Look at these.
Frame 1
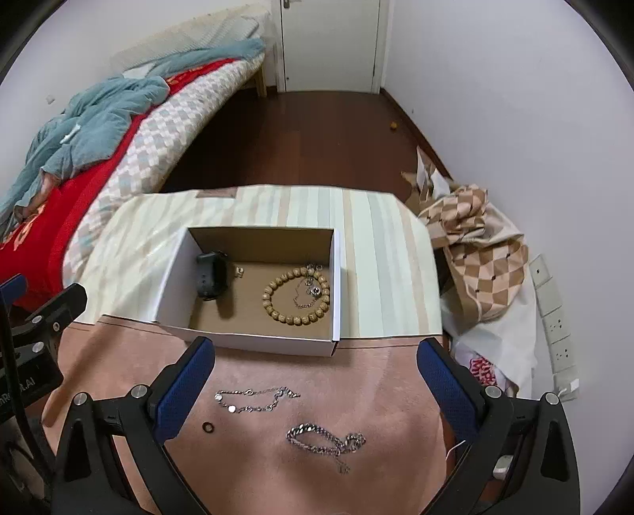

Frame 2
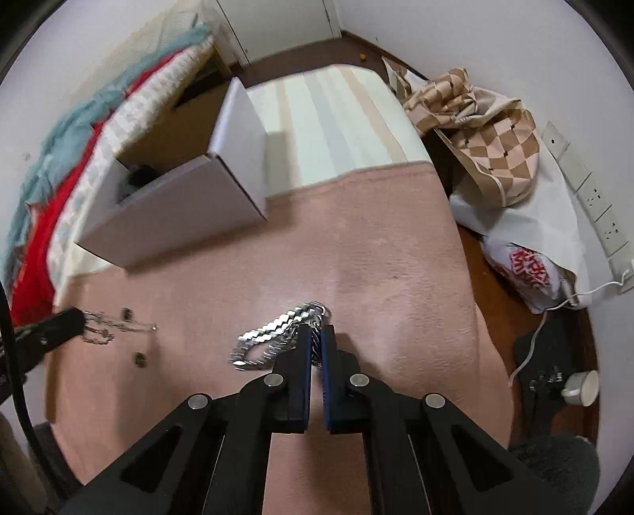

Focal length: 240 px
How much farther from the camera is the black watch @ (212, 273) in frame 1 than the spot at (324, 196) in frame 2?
3.0 in
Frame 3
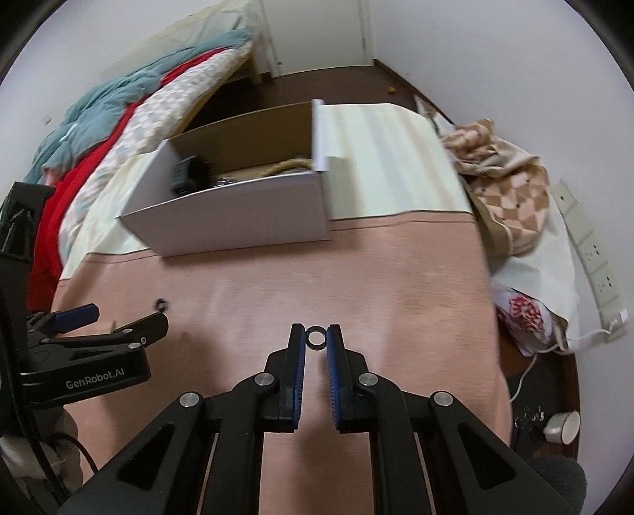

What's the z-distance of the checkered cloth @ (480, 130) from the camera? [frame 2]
Roughly 17.0 in
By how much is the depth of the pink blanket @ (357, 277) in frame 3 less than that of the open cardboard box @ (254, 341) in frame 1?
1.2 in
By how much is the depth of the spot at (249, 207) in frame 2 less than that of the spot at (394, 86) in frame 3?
45.1 in
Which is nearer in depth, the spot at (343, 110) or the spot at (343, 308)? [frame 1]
The spot at (343, 308)
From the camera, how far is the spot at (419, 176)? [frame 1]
Roughly 29.9 in
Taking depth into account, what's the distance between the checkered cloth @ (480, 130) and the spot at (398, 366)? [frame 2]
Roughly 24.6 in
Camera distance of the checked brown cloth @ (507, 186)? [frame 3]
Roughly 18.4 in
